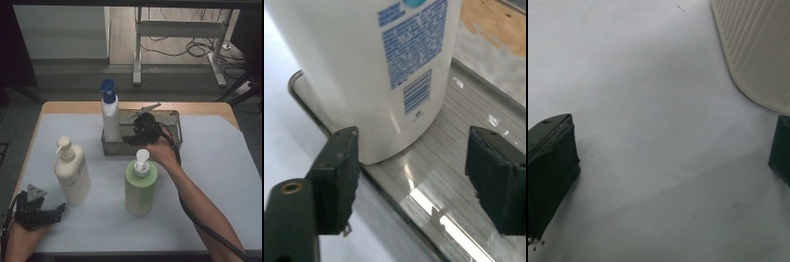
How far does the camera sit from the tray located at x=501, y=124? Roughly is fine. Answer in a sentence. The camera is 20 cm from the tray located at x=501, y=124.
Give me the range from the camera to the surface at x=495, y=30. Roughly is fine. Tell me briefly. Roughly 19 cm.
Checking: how far is the surface at x=459, y=230 from my camera right now? Roughly is fine. Answer in a sentence. The camera is 17 cm from the surface at x=459, y=230.
Along the viewing direction, how far away is the surface at x=295, y=158? Roughly is fine. Tell me briefly. Around 20 cm.
Less than 7.6 cm between the lens and the surface at x=411, y=182? no
What's the as-the-crow-flies distance from the tray located at x=501, y=124 to the surface at x=411, y=182? Roughly is fine. Tell me briefly. approx 9 cm
Determine whether the surface at x=449, y=171 or the surface at x=268, y=108 is closer to the camera. Answer in a sentence. I'd say the surface at x=449, y=171.
